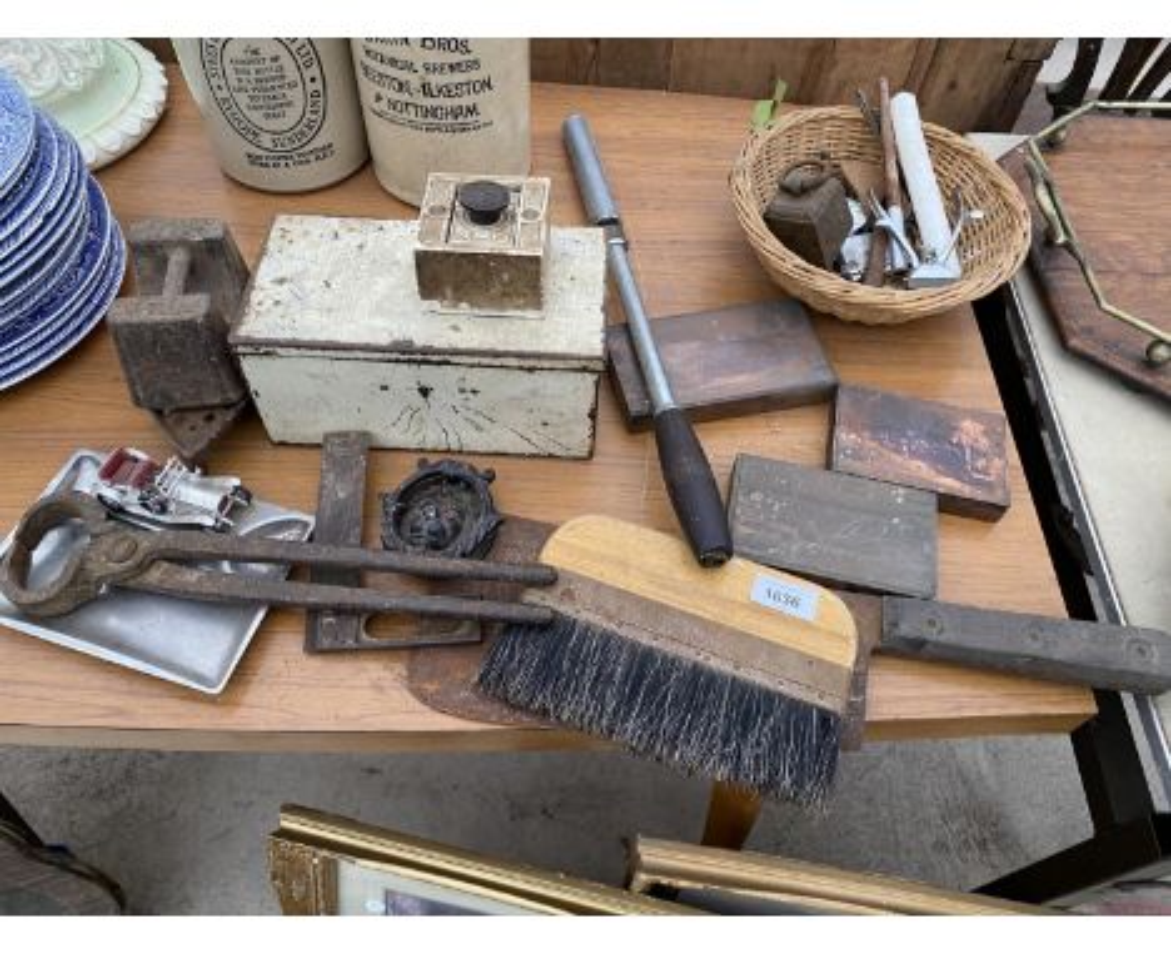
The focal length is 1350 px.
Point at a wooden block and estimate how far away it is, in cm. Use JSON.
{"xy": [726, 361], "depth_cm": 115.6}
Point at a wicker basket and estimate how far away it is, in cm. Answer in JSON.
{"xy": [859, 143], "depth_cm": 129.8}
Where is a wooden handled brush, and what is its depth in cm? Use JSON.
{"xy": [684, 661], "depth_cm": 99.9}
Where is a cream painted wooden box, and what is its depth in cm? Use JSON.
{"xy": [416, 351], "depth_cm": 101.8}
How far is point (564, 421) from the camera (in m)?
1.081
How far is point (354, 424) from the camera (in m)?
1.095
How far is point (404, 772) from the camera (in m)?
1.625
